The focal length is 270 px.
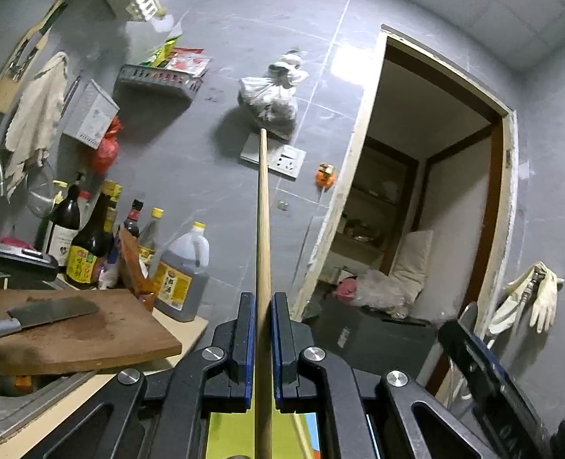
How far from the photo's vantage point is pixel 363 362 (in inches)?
43.40

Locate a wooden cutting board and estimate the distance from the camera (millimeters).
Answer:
(73,335), 296 millimeters

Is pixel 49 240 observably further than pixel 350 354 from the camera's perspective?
No

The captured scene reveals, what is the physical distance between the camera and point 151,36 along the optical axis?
672 millimetres

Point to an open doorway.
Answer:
(412, 220)

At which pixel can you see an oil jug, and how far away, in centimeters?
(181, 273), 62.7 centimeters

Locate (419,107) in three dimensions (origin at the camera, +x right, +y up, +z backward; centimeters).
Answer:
(103.0, 89.6, -168.7)

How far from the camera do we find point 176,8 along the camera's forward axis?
0.70 metres

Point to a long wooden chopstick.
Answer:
[262,215]

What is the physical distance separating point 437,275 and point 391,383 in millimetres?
1641

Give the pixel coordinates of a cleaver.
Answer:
(24, 317)

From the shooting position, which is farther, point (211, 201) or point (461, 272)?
point (461, 272)

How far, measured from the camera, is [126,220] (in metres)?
0.66

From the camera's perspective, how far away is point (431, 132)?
1874 millimetres

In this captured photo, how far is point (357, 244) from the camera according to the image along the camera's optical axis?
2.11 meters

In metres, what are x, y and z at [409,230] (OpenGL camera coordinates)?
(1.002, -0.006, -1.969)

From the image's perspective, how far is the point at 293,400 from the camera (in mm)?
66

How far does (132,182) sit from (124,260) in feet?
0.99

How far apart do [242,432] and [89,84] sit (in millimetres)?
845

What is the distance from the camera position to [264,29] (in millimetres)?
782

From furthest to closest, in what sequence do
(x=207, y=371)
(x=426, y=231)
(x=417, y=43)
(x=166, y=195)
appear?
1. (x=426, y=231)
2. (x=417, y=43)
3. (x=166, y=195)
4. (x=207, y=371)

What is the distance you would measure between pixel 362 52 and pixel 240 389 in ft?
3.46
